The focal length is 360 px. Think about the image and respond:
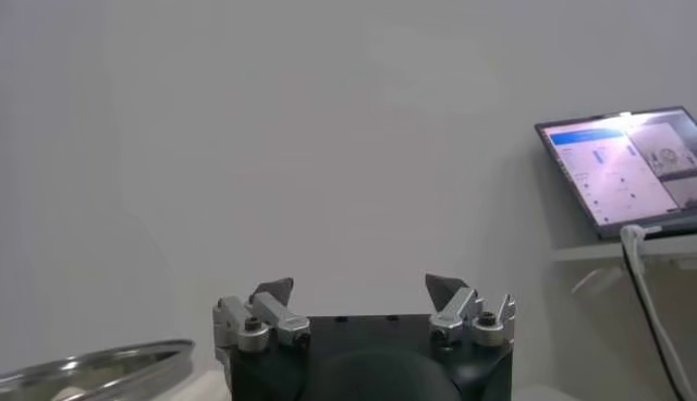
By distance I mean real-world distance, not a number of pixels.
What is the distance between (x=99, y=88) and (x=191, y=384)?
1.901 feet

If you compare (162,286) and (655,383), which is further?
(655,383)

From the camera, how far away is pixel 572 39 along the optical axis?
2.490 feet

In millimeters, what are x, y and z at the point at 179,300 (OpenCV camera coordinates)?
(-282, 153, 586)

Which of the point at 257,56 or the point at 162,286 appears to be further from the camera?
the point at 257,56

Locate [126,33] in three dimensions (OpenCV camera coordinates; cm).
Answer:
(-40.2, -31.1, 63.6)

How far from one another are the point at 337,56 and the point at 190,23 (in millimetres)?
275

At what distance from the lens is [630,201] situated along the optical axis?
61.6 centimetres

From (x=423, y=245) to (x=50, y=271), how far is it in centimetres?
61.7

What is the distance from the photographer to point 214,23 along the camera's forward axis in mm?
657

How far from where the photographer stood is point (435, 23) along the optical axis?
71.7 centimetres

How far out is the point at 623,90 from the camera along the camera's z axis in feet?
2.48

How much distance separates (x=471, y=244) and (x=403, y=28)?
1.441ft

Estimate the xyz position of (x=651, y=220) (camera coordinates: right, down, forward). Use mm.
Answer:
(508, 23, 599)

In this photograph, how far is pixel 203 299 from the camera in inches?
23.26

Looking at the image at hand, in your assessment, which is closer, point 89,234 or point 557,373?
point 89,234

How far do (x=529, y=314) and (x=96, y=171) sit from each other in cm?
80.3

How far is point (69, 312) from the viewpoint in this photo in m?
0.56

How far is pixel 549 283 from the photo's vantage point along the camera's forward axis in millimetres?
670

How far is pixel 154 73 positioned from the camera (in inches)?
24.88

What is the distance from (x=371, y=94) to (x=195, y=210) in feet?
1.25
